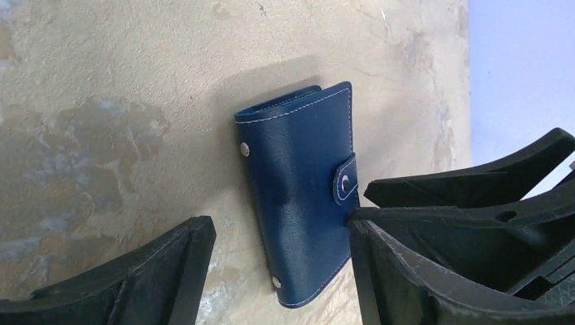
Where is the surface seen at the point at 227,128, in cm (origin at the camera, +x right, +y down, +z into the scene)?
(-2.8, -1.6, 16.5)

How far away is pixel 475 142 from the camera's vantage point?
57.2 cm

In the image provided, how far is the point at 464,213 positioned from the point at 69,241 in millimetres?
170

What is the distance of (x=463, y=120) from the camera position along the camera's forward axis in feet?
1.610

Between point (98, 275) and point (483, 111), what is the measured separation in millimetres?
604

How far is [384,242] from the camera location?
107 millimetres

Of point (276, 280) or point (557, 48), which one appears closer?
point (276, 280)

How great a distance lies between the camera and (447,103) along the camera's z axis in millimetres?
429

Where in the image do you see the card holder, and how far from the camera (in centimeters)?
(299, 188), 16.9 centimeters

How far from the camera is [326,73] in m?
0.225

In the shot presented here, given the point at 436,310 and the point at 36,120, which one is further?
the point at 36,120

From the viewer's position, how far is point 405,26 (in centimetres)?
32.1

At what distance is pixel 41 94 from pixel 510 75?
59.6 centimetres

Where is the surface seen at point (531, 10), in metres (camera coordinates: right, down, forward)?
(0.348, -0.217, 0.485)

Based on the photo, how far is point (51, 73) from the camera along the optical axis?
11.0 cm

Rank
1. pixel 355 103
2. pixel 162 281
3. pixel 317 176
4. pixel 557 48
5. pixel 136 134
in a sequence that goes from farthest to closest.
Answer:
1. pixel 557 48
2. pixel 355 103
3. pixel 317 176
4. pixel 136 134
5. pixel 162 281

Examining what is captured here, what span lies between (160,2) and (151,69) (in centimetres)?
2.7

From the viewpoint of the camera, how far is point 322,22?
22.0 centimetres
